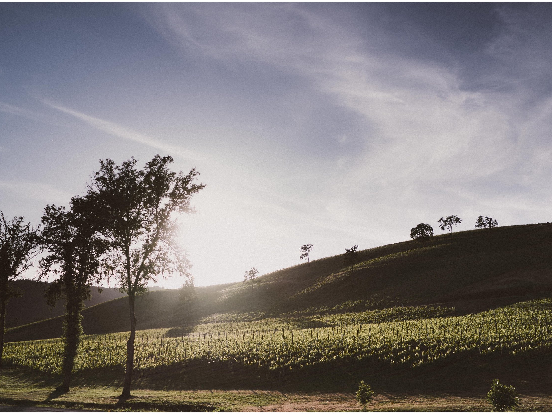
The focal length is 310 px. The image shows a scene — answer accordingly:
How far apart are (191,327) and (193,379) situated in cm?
4717

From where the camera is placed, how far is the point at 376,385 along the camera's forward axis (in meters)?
21.1

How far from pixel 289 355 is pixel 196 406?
13.2 m

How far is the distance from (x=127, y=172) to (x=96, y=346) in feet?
118

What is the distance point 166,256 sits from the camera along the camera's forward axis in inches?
839

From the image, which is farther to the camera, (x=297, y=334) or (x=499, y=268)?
(x=499, y=268)

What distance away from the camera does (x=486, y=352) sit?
2424 centimetres

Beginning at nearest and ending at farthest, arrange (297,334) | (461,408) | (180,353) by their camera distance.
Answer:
(461,408) < (180,353) < (297,334)

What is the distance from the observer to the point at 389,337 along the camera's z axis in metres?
31.8

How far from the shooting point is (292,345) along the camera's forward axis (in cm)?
3230

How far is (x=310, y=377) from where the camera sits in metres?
23.9

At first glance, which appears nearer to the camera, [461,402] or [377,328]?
[461,402]

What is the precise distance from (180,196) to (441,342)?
26.5 metres

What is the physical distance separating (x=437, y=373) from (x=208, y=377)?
1797 centimetres

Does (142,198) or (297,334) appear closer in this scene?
(142,198)

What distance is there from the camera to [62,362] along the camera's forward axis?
31056 millimetres

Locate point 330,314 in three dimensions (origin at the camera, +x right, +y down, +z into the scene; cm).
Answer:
(1156, 2253, 6359)

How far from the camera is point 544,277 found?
190 ft

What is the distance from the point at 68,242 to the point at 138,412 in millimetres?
12067

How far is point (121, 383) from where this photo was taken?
2509cm

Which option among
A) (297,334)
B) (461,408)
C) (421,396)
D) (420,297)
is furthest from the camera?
(420,297)

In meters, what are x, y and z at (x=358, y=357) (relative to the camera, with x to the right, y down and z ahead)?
(7.09, 12.92, 26.05)

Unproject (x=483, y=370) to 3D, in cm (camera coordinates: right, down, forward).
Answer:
(1530, 1206, 2195)
